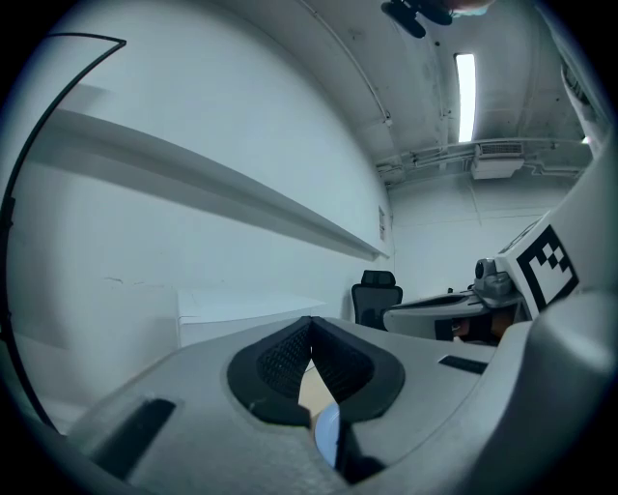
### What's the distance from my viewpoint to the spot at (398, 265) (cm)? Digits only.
269.9

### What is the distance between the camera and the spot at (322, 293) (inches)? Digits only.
46.3

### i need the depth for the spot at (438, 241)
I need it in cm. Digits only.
225.4

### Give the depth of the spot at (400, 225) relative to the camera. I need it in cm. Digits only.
282.2

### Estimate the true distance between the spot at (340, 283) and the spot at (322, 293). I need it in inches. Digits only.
12.6

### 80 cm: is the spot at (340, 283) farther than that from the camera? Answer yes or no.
yes

